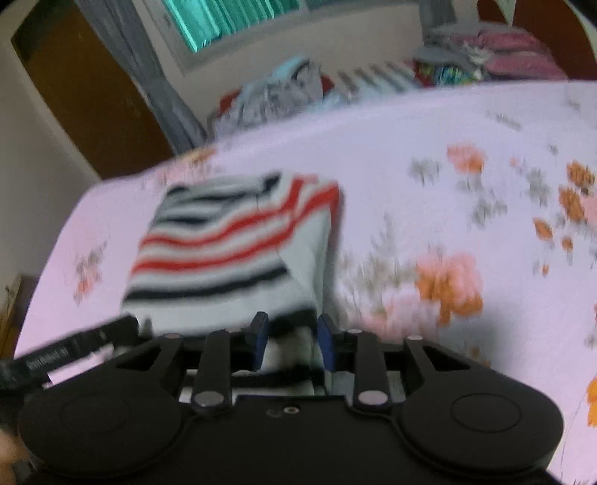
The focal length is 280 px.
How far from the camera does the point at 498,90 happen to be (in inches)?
13.23

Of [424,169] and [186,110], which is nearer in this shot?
[424,169]

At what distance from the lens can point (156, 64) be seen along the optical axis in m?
1.284

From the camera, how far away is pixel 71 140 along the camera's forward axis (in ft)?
5.190

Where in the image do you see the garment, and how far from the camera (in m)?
(228, 239), 0.253 m

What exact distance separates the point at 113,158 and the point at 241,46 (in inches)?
50.76

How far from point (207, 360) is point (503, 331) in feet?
0.621

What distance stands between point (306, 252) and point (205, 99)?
5.834 ft

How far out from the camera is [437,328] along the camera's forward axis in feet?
0.581

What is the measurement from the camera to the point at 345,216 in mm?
269

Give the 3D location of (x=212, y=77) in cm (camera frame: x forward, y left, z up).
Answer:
(144.8, 51.5, 112.8)

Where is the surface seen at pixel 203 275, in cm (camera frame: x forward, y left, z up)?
(23.2, 7.9, -1.8)

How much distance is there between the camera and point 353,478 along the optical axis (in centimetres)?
3.6

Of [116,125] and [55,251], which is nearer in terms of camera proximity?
[55,251]

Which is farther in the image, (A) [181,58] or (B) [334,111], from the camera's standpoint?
(A) [181,58]

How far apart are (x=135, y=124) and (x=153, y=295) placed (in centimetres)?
191.4

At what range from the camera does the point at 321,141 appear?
381mm

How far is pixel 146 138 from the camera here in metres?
1.657
